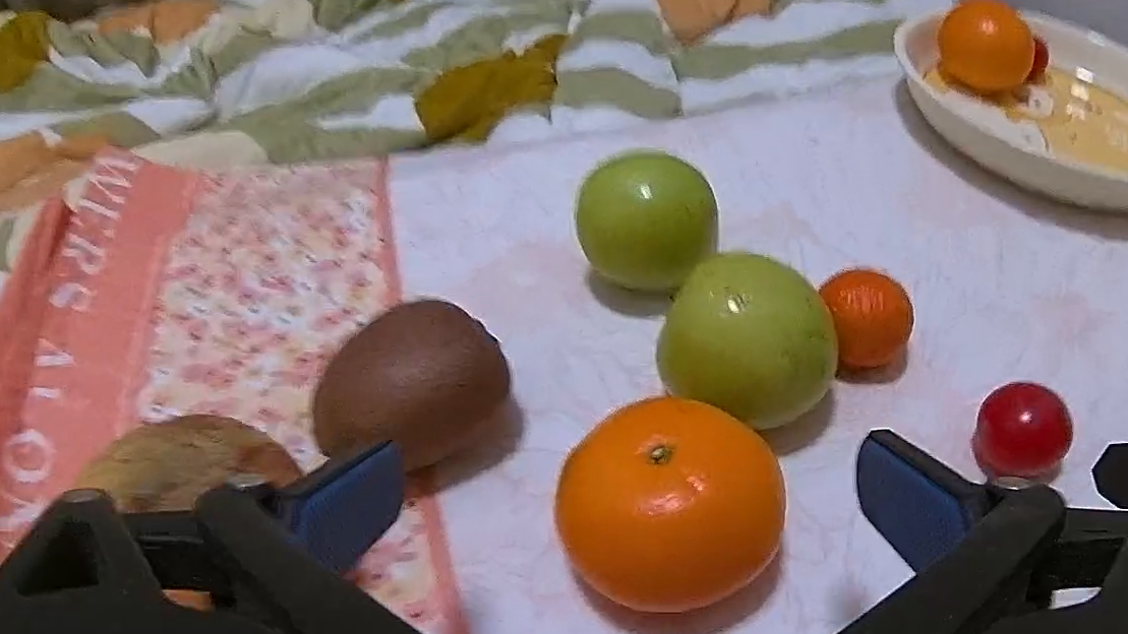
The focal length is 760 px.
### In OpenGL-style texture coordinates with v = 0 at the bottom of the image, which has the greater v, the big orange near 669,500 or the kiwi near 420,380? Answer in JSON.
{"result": "the kiwi"}

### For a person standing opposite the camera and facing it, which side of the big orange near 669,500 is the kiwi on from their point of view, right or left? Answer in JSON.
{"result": "right"}

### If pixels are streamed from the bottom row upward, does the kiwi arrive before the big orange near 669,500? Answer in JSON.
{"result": "no"}

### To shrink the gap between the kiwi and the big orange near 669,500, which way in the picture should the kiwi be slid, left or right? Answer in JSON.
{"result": "right"}

